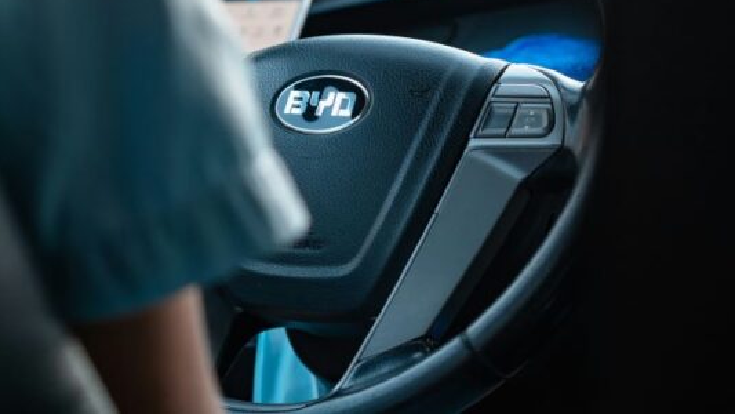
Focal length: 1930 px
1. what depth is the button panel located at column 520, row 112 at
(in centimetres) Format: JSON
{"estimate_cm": 109.8}
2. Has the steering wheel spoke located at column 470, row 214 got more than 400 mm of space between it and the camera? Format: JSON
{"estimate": true}
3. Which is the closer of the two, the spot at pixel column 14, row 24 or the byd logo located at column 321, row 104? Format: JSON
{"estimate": "spot at pixel column 14, row 24"}
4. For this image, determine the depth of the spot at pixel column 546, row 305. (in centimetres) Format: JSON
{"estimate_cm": 96.3}
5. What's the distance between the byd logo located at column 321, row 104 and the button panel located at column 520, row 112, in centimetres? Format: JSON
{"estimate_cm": 13.7}
